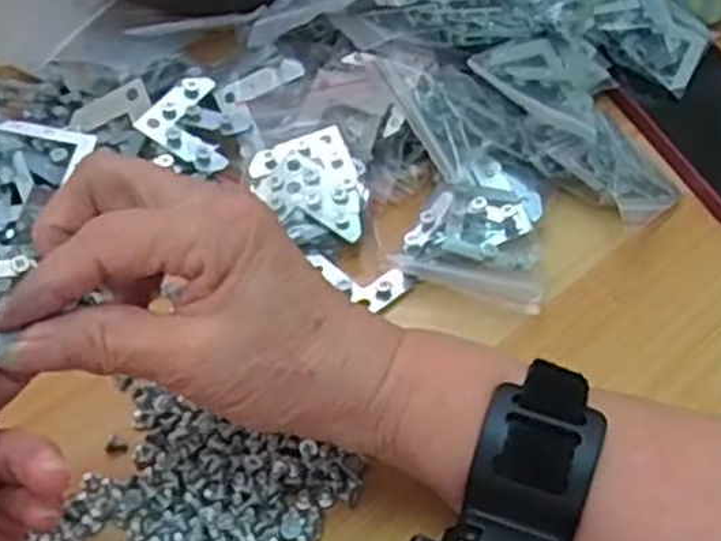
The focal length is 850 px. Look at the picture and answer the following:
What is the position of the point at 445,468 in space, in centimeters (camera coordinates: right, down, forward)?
(2.6, 6.1, 26.1)

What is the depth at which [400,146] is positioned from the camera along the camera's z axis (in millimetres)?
416

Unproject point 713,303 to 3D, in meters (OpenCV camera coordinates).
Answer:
(0.160, 0.015, 0.374)

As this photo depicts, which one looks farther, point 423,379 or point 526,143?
point 526,143

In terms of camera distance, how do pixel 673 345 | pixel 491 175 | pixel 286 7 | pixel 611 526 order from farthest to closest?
pixel 286 7 > pixel 491 175 > pixel 673 345 > pixel 611 526

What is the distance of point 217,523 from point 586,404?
0.134m

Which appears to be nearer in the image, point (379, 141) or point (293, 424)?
point (293, 424)

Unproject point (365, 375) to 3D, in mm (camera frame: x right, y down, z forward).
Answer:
(2, 32, 261)

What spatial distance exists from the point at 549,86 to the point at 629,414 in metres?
0.210

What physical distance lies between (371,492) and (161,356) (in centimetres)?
10.1

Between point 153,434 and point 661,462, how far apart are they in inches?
7.29

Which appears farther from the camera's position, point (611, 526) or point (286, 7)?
point (286, 7)

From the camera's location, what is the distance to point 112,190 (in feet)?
0.894

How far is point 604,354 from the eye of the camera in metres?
0.353

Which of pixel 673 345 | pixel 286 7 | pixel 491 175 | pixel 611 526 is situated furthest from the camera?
pixel 286 7

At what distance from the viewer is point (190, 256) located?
253 millimetres

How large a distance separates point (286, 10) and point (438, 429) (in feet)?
0.860

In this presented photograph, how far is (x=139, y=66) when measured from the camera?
45.5cm

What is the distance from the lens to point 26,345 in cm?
25.7

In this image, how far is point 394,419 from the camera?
0.262 metres

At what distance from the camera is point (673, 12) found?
46.9 cm

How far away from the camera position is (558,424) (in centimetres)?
25.3

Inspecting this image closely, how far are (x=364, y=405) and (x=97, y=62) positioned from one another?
0.911 ft
